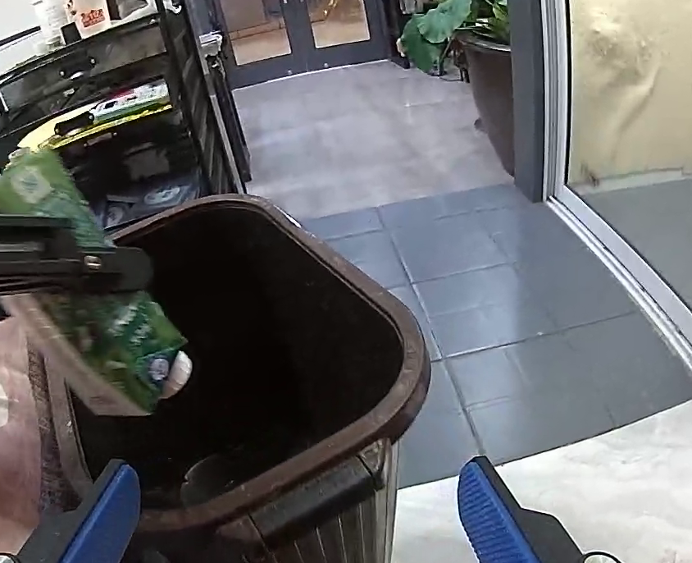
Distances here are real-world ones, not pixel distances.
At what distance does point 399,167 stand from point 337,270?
6.678 feet

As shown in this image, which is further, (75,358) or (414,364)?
(414,364)

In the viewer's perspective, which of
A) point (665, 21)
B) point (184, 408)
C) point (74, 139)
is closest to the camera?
point (184, 408)

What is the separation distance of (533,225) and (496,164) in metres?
0.76

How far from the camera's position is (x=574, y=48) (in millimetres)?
1271

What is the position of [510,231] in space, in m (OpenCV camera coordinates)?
(0.509, -0.163, 1.506)

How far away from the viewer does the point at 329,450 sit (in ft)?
0.72

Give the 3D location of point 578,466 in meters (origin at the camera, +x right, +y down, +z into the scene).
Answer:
(0.450, 0.336, 0.842)

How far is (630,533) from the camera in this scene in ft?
2.32

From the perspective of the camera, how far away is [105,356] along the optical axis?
19.3 cm

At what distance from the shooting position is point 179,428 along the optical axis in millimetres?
533

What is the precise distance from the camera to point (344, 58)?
4.16 meters

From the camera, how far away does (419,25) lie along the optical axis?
6.104ft

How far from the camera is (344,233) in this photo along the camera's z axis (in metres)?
1.66

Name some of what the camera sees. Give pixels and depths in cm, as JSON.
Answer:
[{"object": "black shelf cart", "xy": [103, 86], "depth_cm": 78.9}, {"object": "green carton", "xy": [103, 316], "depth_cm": 19.4}]

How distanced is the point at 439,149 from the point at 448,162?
0.16 meters

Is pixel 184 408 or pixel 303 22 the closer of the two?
pixel 184 408

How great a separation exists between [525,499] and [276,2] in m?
4.16
